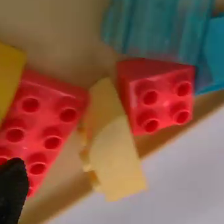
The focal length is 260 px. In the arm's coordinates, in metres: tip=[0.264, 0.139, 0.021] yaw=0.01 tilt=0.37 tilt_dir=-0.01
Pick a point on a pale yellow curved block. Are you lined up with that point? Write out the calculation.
Pale yellow curved block: at (115, 154)
Where the gripper would land: (133, 137)
Error right in the image ≈ -0.008 m
Error up in the image ≈ -0.008 m
Image right, in the arm's axes = (cos(yaw), sin(yaw)) = (cos(0.01), sin(0.01)) = (1.000, 0.010)
Image up, in the arm's axes = (-sin(yaw), cos(yaw)) = (-0.010, 1.000)
Move = error right × image right + error up × image up = -0.008 × (1.000, 0.010) + (-0.008) × (-0.010, 1.000) = (-0.008, -0.008) m
New position = tip + move = (0.264, 0.139) + (-0.008, -0.008) = (0.256, 0.131) m
Distance to move = √((-0.008)² + (-0.008)²) = 0.011 m
Lined up (within 0.02 m)? 0.011 < 0.02, so yes
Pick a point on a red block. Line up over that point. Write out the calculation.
Red block: at (158, 96)
Where the gripper would land: (133, 137)
Error right in the image ≈ 0.015 m
Error up in the image ≈ 0.013 m
Image right, in the arm's axes = (cos(yaw), sin(yaw)) = (cos(0.01), sin(0.01)) = (1.000, 0.010)
Image up, in the arm's axes = (-sin(yaw), cos(yaw)) = (-0.010, 1.000)
Move = error right × image right + error up × image up = 0.015 × (1.000, 0.010) + 0.013 × (-0.010, 1.000) = (0.015, 0.013) m
New position = tip + move = (0.264, 0.139) + (0.015, 0.013) = (0.279, 0.152) m
Distance to move = √(0.015² + 0.013²) = 0.01985 m
Lined up already (within 0.02 m)? 0.01985 < 0.02, so yes
